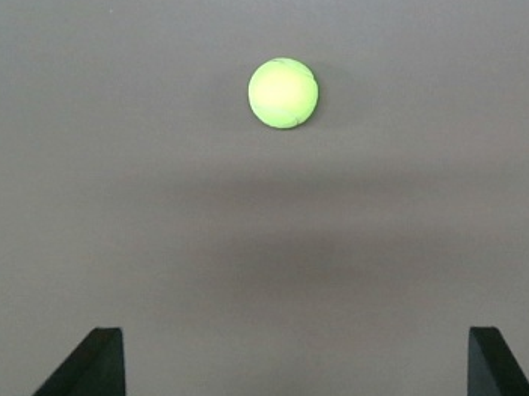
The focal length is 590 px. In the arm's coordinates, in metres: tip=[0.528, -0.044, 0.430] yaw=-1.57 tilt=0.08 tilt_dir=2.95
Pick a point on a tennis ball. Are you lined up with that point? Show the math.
Tennis ball: at (281, 83)
Where the gripper would land: (331, 107)
Error right in the picture ≈ -0.045 m
Error up in the picture ≈ 0.030 m
Picture right, in the arm's axes = (cos(yaw), sin(yaw)) = (cos(-1.57), sin(-1.57)) = (0.001, -1.000)
Picture up, in the arm's axes = (-sin(yaw), cos(yaw)) = (1.000, 0.001)
Move = error right × picture right + error up × picture up = -0.045 × (0.001, -1.000) + 0.030 × (1.000, 0.001) = (0.030, 0.045) m
New position = tip + move = (0.528, -0.044) + (0.030, 0.045) = (0.558, 0.001) m
Length of the move = √(0.030² + 0.045²) = 0.054 m
Lined up (within 0.02 m)? 0.054 ≥ 0.02, so no
